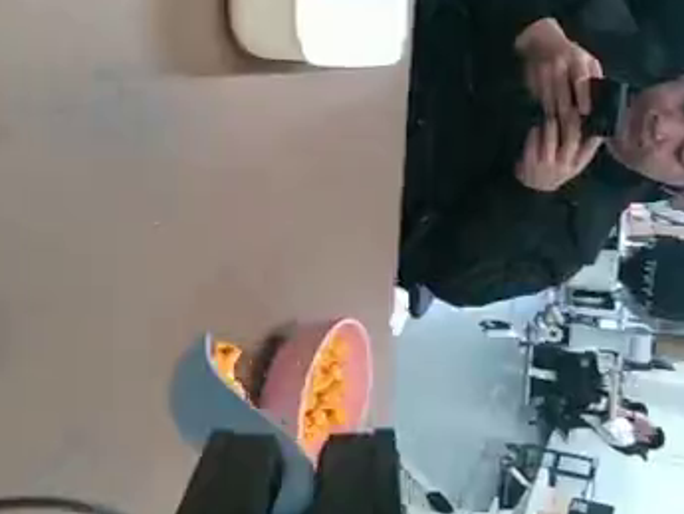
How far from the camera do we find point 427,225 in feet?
4.035

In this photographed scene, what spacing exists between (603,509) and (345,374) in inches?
93.70

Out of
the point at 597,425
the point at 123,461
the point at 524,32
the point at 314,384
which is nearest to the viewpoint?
the point at 123,461

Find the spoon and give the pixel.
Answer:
(203, 399)

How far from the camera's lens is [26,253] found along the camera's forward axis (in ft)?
1.269

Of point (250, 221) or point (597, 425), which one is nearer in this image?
point (250, 221)

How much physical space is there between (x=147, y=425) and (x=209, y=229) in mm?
138

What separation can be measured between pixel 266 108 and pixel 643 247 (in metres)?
1.950

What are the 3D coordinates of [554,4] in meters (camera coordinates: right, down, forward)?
(0.335, -0.399, 1.191)

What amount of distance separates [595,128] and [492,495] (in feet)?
17.572

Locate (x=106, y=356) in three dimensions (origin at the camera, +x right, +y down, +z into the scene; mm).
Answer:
(-139, 58, 455)

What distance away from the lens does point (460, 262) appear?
1220 mm

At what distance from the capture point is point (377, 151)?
81.9 cm

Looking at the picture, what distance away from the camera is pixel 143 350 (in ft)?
1.597

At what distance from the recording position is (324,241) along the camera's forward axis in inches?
28.43

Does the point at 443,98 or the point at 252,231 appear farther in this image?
the point at 443,98

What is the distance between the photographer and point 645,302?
7.448 feet

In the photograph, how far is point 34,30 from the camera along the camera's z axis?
0.372 meters
